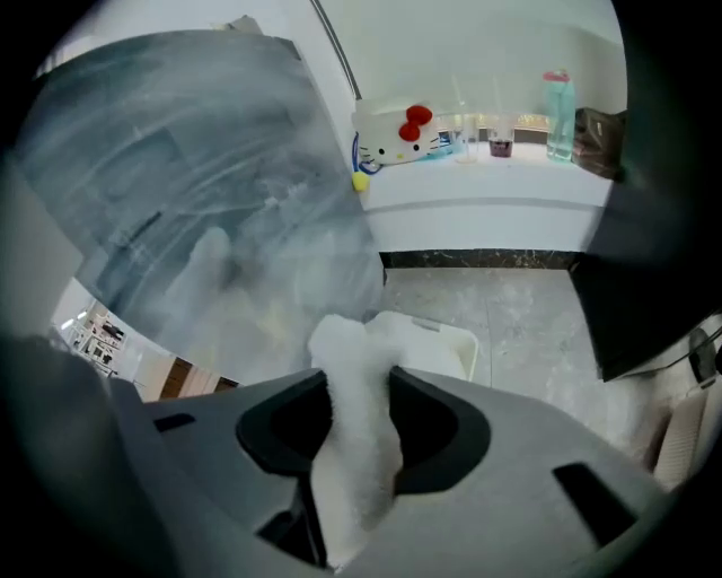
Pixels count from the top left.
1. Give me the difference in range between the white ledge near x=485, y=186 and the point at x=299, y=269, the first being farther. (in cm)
9.1
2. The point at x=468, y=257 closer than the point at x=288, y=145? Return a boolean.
False
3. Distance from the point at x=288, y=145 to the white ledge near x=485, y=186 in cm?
49.9
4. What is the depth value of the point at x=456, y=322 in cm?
52.5
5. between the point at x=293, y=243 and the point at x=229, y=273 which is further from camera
point at x=293, y=243
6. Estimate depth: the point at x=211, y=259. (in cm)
15.6
